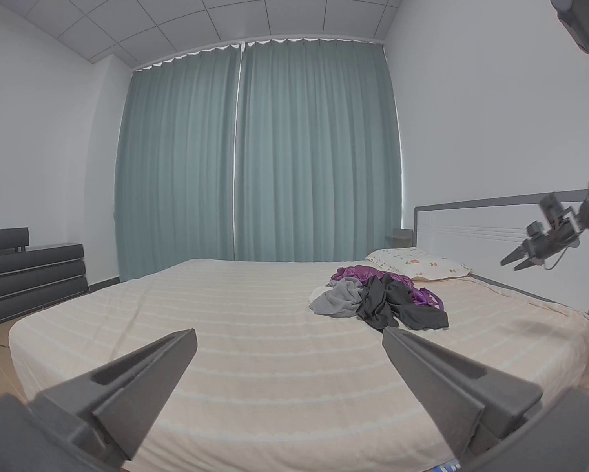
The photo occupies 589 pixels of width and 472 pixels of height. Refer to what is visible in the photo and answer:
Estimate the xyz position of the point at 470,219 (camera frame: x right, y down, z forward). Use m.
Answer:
(1.038, -0.095, 0.968)

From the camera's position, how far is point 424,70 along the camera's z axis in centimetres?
121.0

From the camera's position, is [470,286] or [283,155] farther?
[283,155]

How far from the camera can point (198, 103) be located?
1.88 meters

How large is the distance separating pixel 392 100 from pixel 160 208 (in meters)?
2.80

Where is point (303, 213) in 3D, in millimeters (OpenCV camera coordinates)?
(83, -218, 1943)

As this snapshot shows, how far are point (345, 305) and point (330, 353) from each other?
0.22 m

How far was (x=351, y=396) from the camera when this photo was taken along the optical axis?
0.32 m

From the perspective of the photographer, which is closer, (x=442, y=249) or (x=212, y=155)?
(x=442, y=249)

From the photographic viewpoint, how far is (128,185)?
77.53 inches

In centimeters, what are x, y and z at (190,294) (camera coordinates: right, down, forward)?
(-46.4, 26.4, 83.2)

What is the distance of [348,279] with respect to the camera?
746 mm

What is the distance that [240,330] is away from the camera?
0.57 metres

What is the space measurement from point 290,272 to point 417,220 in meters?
1.16

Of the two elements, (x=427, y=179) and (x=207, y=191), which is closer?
(x=427, y=179)

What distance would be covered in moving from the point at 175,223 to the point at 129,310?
1.58 m

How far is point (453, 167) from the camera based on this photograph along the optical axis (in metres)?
1.12

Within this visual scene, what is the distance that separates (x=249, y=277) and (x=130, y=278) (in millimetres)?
1985

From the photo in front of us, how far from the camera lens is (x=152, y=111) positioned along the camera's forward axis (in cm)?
189.6

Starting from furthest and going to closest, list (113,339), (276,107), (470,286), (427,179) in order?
(276,107), (427,179), (470,286), (113,339)

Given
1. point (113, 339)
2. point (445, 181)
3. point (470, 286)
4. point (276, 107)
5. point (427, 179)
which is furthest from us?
point (276, 107)

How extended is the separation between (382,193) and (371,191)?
0.12 m

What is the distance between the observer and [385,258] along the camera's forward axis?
1.36m
